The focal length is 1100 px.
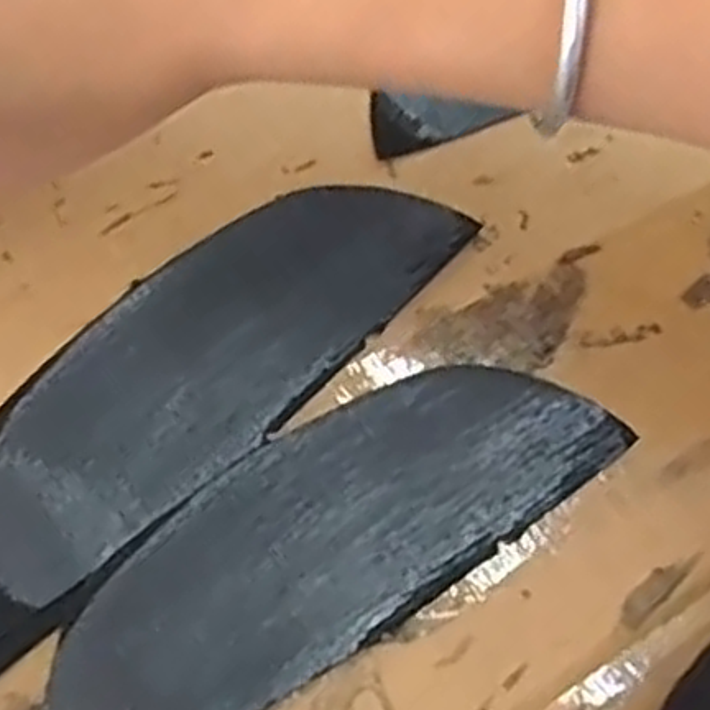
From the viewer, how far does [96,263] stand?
0.26 meters

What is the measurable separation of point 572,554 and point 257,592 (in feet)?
0.23

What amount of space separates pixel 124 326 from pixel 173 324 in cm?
1.2

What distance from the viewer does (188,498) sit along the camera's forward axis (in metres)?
0.25

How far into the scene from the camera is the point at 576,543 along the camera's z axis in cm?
25.6

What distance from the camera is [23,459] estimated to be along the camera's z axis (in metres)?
0.24

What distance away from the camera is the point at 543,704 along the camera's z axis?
0.24m

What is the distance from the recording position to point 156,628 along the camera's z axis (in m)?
0.24

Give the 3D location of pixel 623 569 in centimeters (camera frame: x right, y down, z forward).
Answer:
(6.0, 4.7, 25.5)

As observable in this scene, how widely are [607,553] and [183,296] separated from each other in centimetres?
11.4

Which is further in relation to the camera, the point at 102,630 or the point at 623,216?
the point at 623,216

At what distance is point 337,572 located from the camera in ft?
0.80

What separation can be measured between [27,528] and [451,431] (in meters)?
0.10

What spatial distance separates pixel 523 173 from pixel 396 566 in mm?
106

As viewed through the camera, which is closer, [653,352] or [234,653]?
[234,653]

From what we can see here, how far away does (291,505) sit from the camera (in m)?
0.25

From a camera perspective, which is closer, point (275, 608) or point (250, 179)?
point (275, 608)

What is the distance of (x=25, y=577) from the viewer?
0.24 m

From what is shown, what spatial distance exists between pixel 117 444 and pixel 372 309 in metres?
0.07

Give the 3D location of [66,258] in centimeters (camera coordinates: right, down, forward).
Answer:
(-7.0, -2.3, 26.3)

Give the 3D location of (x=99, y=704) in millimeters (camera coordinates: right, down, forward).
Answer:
(-52, 70, 230)
